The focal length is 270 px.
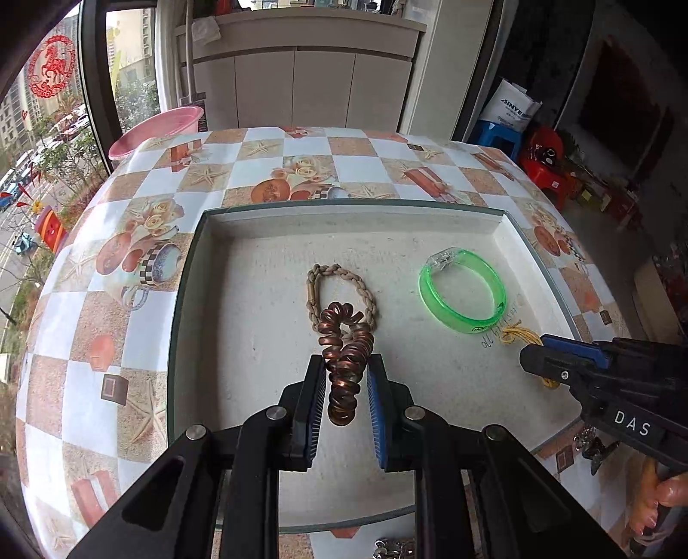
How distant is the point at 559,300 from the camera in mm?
179

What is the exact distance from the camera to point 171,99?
82.8cm

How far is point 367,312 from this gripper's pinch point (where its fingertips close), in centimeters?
5.4

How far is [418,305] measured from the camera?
0.626 ft

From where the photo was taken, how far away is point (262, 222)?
0.665ft

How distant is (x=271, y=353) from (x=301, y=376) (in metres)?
0.024

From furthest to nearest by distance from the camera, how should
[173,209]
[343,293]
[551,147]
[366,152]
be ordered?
1. [551,147]
2. [366,152]
3. [173,209]
4. [343,293]

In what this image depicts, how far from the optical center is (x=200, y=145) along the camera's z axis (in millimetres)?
303

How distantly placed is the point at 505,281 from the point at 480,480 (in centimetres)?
21.0

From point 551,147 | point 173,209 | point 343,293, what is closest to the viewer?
point 343,293

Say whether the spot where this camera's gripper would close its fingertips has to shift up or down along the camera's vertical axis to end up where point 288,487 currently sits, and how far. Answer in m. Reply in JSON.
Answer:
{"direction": "down", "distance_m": 0.072}

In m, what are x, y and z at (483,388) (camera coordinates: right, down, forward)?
(0.095, 0.066, 0.159)

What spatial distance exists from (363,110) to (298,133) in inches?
43.13

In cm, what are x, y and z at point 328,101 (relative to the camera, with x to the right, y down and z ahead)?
(-9.3, -98.1, 108.8)

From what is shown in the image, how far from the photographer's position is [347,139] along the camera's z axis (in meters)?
0.348

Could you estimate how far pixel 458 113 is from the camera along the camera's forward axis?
1.064 meters

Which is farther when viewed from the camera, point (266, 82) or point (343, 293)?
point (266, 82)

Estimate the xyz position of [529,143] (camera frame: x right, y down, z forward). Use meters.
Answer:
(1.238, -1.021, 1.265)

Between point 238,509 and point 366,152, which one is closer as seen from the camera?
point 238,509

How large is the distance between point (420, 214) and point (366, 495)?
22.2 cm

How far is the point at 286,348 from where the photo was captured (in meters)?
0.162

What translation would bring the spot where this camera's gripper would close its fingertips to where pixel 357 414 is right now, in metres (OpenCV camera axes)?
(0.007, 0.036, 0.014)

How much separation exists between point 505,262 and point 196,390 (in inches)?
11.29

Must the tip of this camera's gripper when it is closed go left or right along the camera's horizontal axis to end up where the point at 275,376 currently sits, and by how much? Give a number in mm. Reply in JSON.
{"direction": "left", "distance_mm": 43}

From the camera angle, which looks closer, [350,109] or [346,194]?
[346,194]

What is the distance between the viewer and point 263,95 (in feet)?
3.269

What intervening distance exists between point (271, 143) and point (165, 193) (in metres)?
0.165
